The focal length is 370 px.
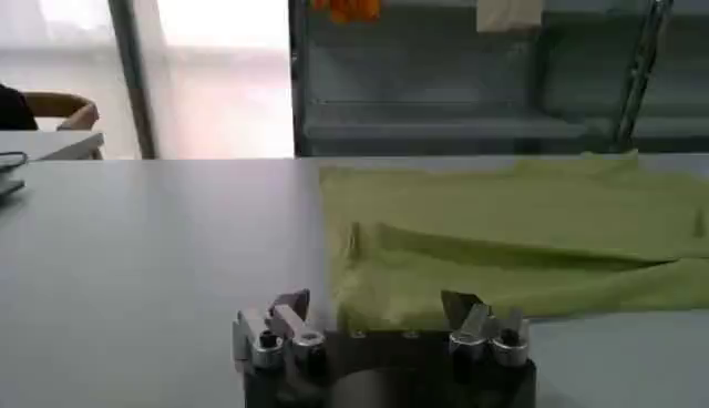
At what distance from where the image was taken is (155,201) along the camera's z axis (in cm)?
39.3

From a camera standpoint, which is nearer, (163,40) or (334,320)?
(334,320)

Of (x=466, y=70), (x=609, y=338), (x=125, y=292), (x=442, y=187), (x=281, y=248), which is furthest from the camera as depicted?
(x=466, y=70)

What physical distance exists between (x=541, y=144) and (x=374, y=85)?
694mm

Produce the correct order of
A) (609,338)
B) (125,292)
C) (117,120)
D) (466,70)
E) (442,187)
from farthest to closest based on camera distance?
(117,120) → (466,70) → (442,187) → (125,292) → (609,338)

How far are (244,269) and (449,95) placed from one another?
1353 mm

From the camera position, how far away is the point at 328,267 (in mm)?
283

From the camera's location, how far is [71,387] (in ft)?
0.59

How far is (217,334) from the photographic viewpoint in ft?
0.71

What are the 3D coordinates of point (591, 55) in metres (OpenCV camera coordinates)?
(0.891, -0.577, 1.371)

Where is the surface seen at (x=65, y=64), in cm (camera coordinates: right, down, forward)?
(-119.7, -59.3, 149.8)

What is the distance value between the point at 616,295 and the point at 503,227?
11.4 cm

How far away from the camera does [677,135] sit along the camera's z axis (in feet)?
4.02

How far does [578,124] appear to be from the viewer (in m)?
1.19

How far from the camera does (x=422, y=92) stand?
1431mm

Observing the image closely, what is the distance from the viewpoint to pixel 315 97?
4.557ft

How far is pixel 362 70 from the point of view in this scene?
4.493ft

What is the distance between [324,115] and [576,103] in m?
0.99

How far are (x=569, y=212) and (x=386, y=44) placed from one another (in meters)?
1.14

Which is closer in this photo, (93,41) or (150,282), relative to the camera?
(150,282)

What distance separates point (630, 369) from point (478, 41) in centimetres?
141.6

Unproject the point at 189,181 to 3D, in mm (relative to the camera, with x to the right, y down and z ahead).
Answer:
(-206, -34, 453)

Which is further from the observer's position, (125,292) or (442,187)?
(442,187)
